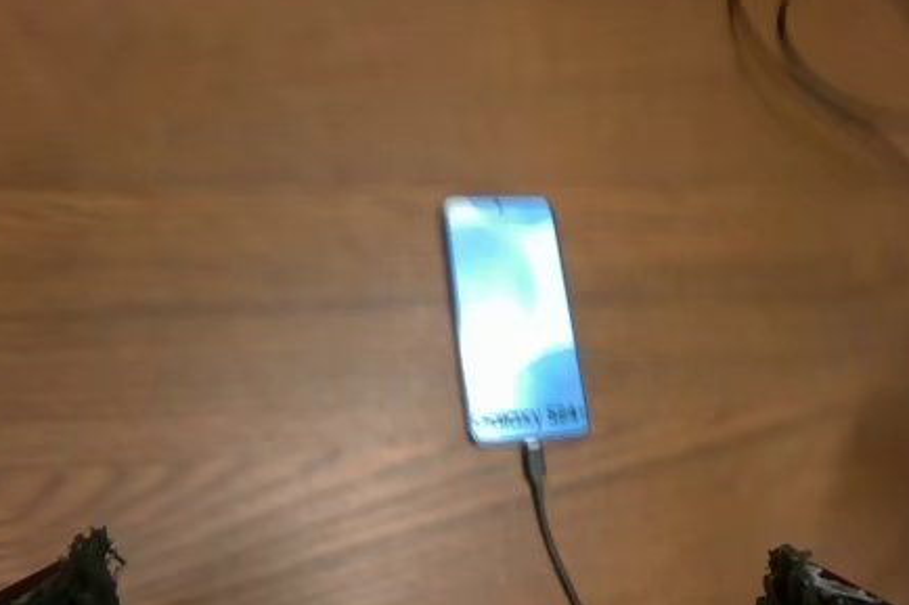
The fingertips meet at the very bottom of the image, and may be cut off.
From where this photo was taken, how far away is the phone seen at (510, 283), in m? Round it. 0.43 meters or so.
Give the horizontal offset in the image from the fingertips to the phone seen at (510, 283). Report lengths in m. Round it. For the phone seen at (510, 283): 0.04 meters to the right.
